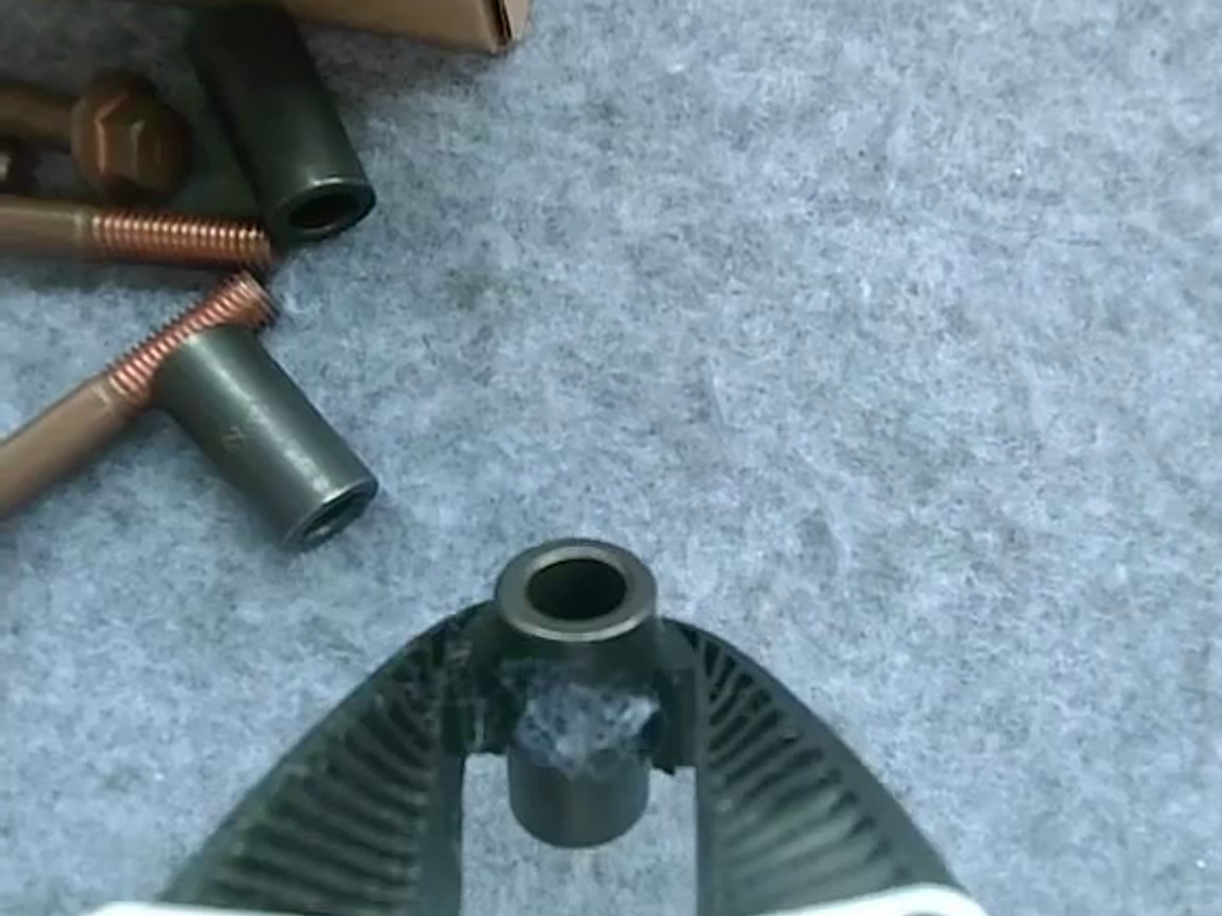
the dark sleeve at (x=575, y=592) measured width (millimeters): 24
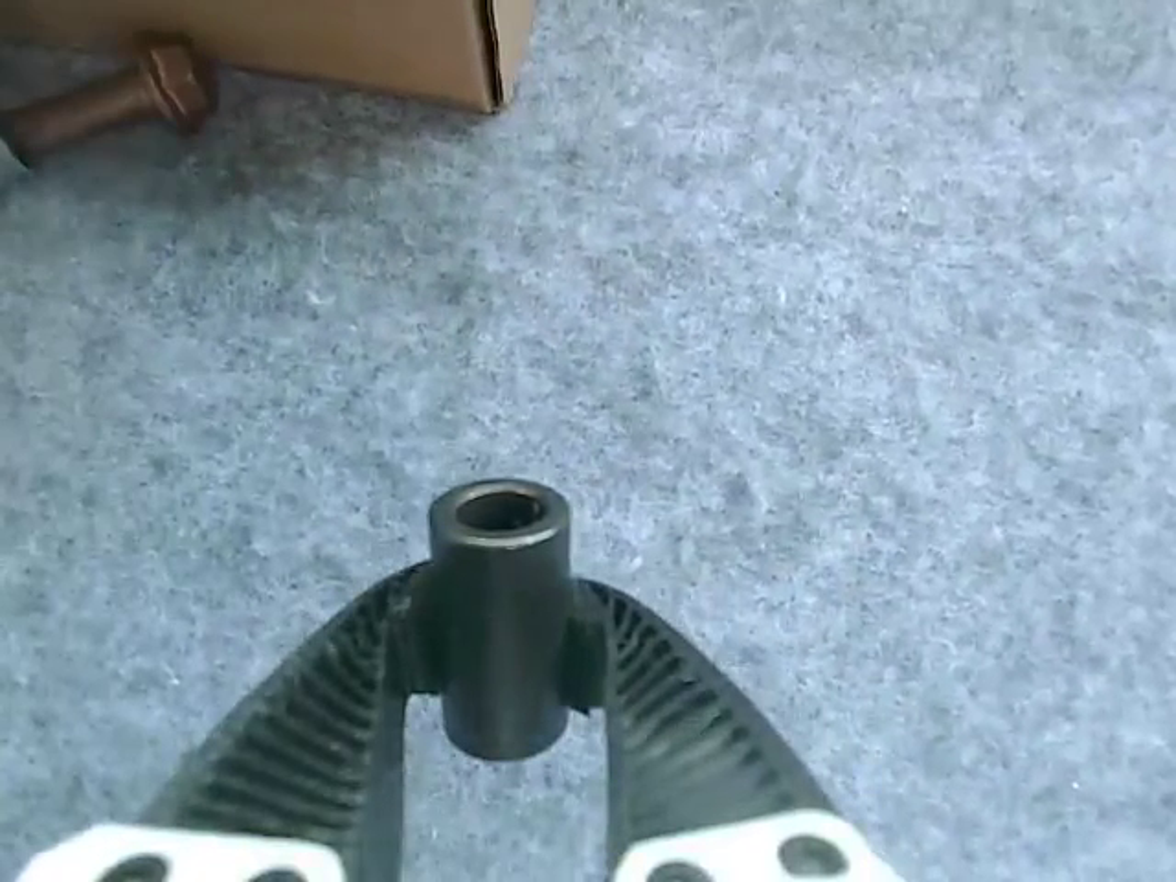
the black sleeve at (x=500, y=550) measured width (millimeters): 20
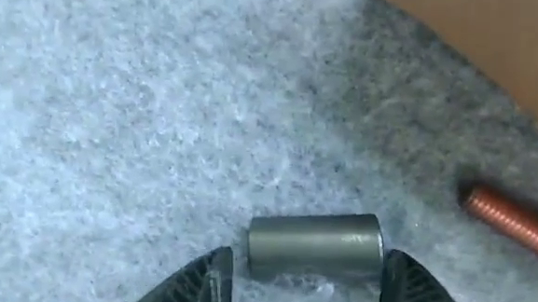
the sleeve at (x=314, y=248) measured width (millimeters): 15
